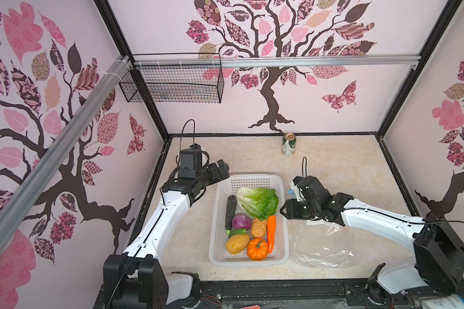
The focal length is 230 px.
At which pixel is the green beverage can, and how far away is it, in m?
(288, 144), 1.068 m
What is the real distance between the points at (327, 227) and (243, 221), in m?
0.341
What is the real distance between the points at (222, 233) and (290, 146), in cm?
49.4
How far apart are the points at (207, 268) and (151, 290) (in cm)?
44.5
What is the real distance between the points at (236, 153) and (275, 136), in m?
0.241
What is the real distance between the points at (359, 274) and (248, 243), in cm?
41.1
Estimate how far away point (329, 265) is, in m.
0.766
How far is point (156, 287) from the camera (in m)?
0.425
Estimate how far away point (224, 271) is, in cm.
82.0
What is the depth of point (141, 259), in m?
0.419
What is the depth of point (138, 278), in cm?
40.1
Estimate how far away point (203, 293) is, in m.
0.758
